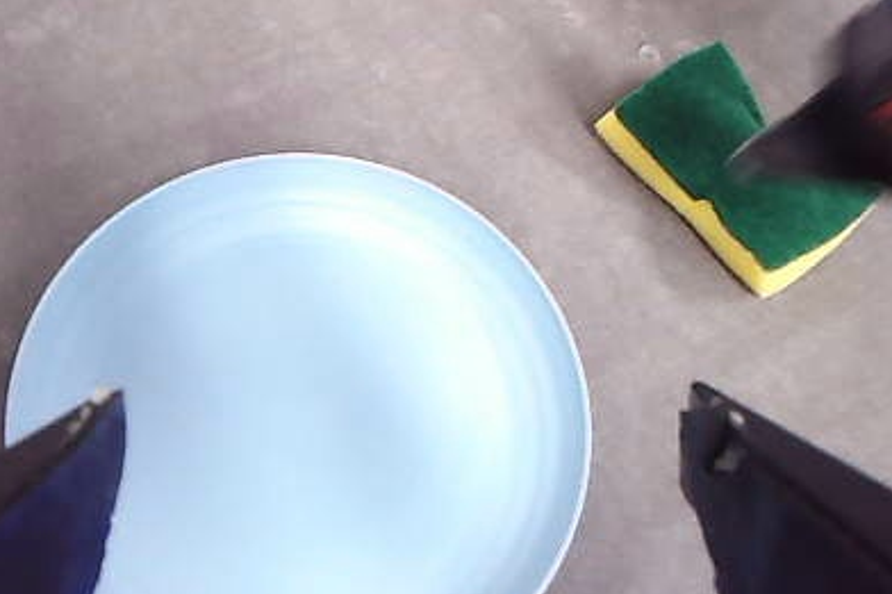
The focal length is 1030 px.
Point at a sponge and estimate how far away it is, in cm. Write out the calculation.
Location: (672, 130)
Opposite edges: (654, 79), (828, 253)
Size in the image = √((828 - 654)² + (253 - 79)²) = 246 px
Physical size ≈ 10.0 cm
Depth = focal length · physical size / size in the image = 1030 · 10.0 / 246 = 41.9 cm
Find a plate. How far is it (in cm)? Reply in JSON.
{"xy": [344, 360], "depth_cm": 39.2}
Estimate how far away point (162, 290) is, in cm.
39.2
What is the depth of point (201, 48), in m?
0.46
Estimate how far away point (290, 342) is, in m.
0.39
